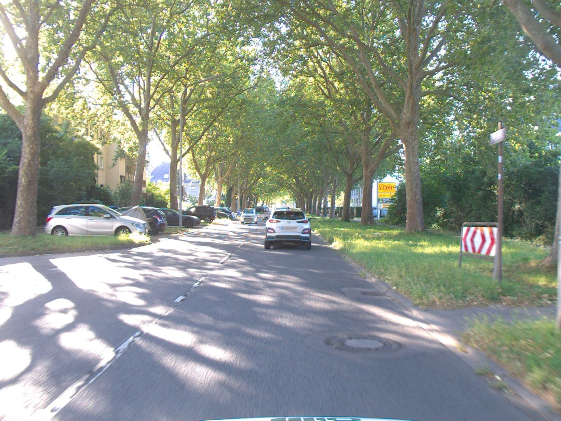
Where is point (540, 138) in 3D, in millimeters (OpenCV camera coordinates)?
(6311, -1678, 13691)

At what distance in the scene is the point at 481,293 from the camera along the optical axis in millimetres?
9597

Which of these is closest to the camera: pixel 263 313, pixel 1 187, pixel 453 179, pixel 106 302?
pixel 263 313

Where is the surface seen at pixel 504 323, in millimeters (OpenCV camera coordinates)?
(2790, 1342, 7045)

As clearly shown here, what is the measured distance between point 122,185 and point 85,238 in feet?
137

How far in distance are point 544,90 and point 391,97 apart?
17.4m

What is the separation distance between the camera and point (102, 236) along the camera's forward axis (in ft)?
76.7

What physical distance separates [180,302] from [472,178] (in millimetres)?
30649

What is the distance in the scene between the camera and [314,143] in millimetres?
65050

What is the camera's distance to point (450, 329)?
7597 mm

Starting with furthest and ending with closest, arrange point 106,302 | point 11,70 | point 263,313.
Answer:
1. point 11,70
2. point 106,302
3. point 263,313

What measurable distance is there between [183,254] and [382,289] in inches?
358

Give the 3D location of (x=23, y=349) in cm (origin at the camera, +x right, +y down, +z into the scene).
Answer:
(-280, 145, 621)

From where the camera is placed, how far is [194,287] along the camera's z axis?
11.2 m

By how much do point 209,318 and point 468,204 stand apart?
30.5 metres

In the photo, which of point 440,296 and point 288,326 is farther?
point 440,296

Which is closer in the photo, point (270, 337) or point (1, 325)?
point (270, 337)

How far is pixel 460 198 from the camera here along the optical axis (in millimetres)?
39501

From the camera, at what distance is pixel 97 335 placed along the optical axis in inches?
277

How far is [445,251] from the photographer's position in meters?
17.6

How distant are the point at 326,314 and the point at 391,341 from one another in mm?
1725

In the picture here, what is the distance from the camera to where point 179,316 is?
822cm

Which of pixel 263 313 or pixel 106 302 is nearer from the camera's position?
pixel 263 313
